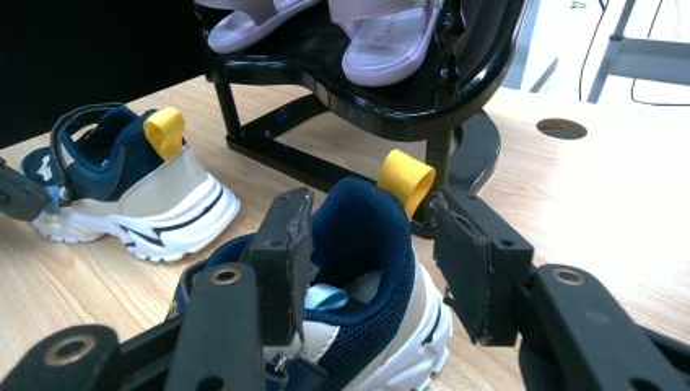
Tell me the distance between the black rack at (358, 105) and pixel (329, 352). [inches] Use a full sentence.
A string stretched from the black rack at (358, 105) to pixel (329, 352) would measure 6 inches.
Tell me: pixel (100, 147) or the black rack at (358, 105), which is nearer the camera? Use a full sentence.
For pixel (100, 147) versus the black rack at (358, 105), closer to the camera is the black rack at (358, 105).
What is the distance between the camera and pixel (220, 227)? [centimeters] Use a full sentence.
The estimated depth of pixel (220, 227) from the camera is 28 centimeters.
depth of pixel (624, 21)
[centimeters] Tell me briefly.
Measured from the camera, pixel (624, 21) is 129 centimeters away.
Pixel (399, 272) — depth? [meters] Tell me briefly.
In camera coordinates, pixel (399, 272) has a depth of 0.14 meters.
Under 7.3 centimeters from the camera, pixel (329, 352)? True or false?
false
